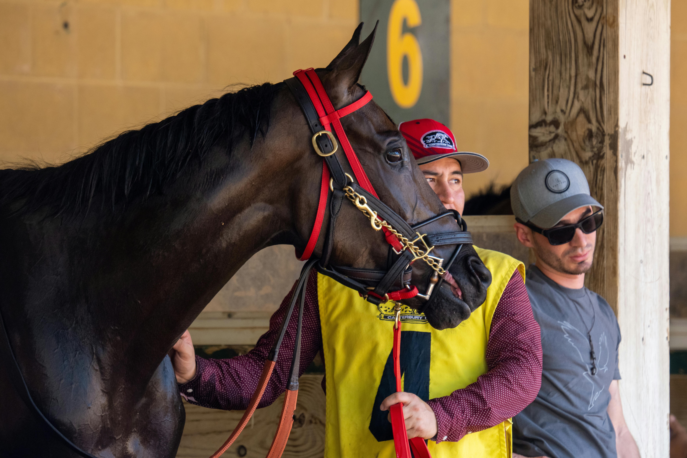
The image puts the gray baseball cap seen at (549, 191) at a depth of seven feet.
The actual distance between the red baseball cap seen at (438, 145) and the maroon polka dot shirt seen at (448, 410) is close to two feet.
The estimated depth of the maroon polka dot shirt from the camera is five feet.
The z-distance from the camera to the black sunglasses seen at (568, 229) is seven feet.
